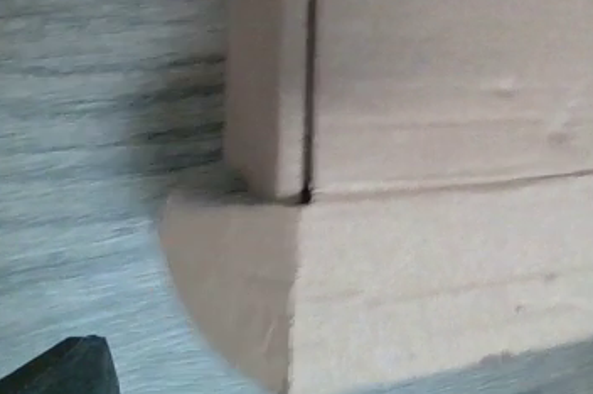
Q: What's the offset between my fingertips and the paper box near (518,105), per axis of my own frame, in inches?
A: Travel 1.4 in right, 0.4 in up and 2.9 in forward.
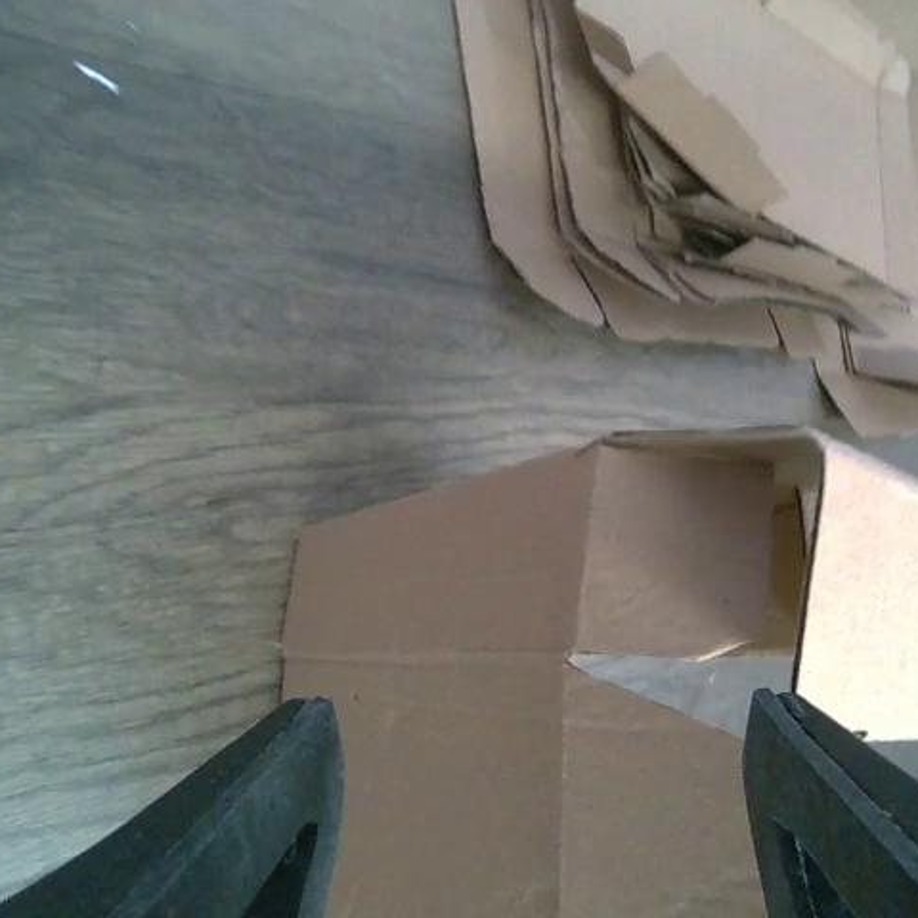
Q: What's the offset between my fingertips and the box near (521,785), per axis of my own frame, in inches?
A: Travel 0.2 in left, 2.5 in down and 2.0 in forward.
